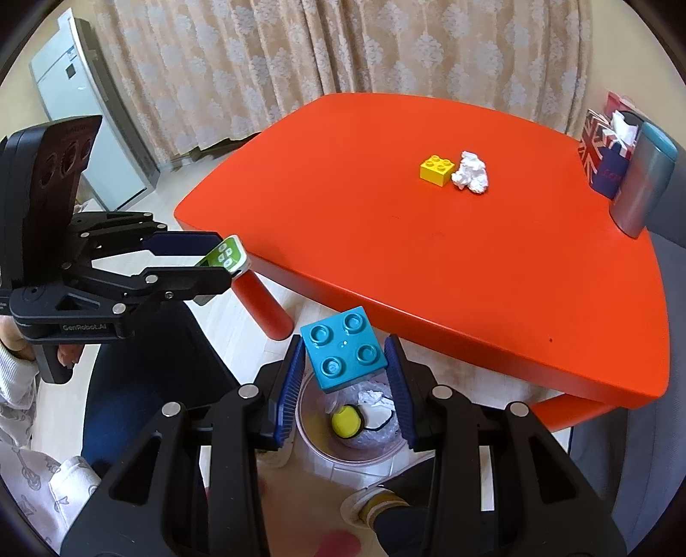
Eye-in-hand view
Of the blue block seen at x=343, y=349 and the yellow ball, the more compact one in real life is the blue block.
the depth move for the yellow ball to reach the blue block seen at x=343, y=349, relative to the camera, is closer
